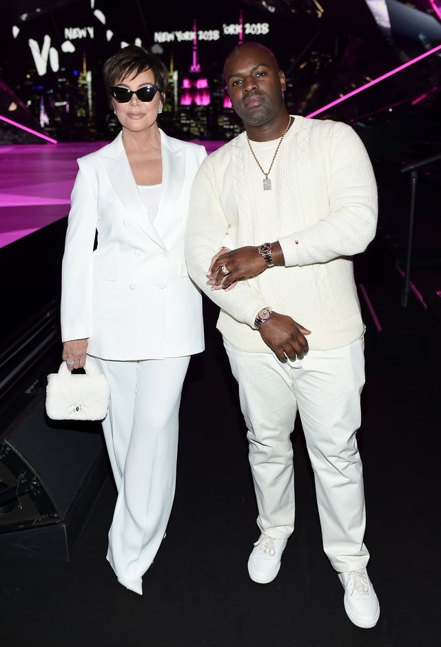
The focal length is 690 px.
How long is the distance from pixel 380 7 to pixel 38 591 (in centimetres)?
1119

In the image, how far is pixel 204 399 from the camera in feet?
12.9

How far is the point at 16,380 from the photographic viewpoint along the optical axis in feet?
8.51

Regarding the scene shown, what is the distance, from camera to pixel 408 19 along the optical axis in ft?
34.2

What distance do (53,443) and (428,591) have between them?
1399 mm

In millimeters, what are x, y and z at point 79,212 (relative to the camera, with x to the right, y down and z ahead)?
(-418, -329, 2035)

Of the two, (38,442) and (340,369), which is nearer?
(340,369)

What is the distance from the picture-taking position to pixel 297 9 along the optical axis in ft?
39.1

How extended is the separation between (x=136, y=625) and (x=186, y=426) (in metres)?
1.50

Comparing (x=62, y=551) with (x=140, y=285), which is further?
(x=62, y=551)

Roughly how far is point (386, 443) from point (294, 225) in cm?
172

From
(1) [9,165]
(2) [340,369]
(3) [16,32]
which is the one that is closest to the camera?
(2) [340,369]

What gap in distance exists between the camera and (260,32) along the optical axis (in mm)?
11938

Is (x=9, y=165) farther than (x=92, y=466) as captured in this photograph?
Yes

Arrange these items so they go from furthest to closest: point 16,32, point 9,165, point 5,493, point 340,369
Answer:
point 16,32 → point 9,165 → point 5,493 → point 340,369

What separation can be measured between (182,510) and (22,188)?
11.0 feet

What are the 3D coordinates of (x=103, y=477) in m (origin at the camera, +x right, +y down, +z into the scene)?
(-0.50, 0.66, 2.94)

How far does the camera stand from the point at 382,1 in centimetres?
1104

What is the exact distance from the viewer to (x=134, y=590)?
7.34 feet

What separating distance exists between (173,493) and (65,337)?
0.69 m

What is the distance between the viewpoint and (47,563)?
2438 mm

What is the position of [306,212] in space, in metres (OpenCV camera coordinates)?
(0.24, -0.31, 1.90)

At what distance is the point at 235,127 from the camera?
12.2 meters
